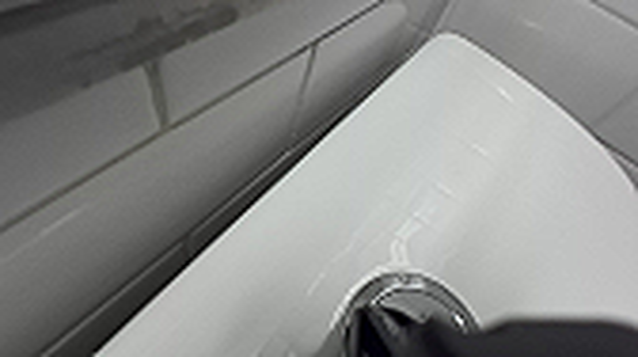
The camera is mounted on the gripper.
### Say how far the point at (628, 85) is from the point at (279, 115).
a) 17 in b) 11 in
b

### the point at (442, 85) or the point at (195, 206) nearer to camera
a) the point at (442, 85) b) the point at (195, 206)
b

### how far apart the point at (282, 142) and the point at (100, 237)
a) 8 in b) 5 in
b

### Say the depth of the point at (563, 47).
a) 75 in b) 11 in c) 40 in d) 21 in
b

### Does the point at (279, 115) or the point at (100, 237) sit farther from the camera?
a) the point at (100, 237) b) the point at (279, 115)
b

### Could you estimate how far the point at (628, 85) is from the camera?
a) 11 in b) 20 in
a

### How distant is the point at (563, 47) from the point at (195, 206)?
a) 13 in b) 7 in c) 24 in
a

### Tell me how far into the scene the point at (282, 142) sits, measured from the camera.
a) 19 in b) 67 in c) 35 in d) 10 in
d

